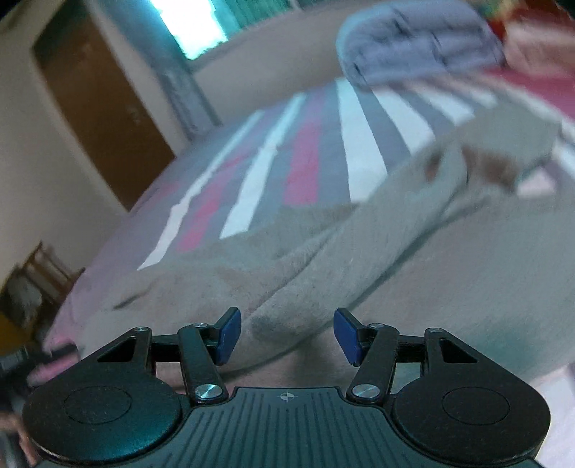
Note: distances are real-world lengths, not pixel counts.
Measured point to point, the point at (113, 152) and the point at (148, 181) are forty-three centimetres apart.
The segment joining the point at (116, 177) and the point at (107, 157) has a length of twenty-one centimetres.
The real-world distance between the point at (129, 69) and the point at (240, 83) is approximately eighty-seven centimetres.
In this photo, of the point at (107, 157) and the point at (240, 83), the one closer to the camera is the point at (240, 83).
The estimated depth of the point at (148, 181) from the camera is one hundred ninety-seven centimetres.
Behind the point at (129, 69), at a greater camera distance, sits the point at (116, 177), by sixty-two centimetres.
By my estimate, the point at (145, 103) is one hundred fifty-three centimetres from the camera.
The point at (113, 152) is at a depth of one hundred seventy-nine centimetres.
